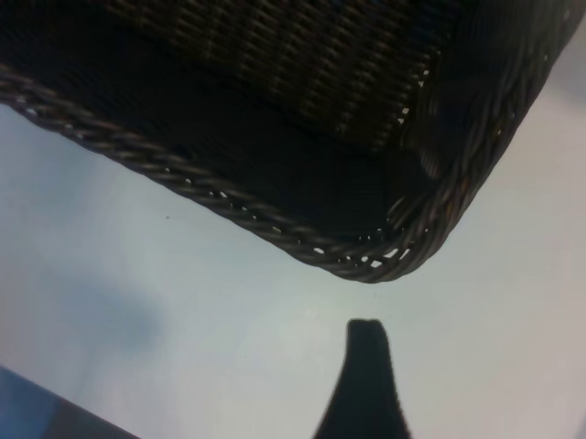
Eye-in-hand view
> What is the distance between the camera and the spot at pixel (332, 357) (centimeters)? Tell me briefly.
29.3 centimeters from the camera.
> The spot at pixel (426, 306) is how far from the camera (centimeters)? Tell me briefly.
Depth: 28.0 centimeters.
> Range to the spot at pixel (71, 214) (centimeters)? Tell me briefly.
Roughly 31.3 centimeters.
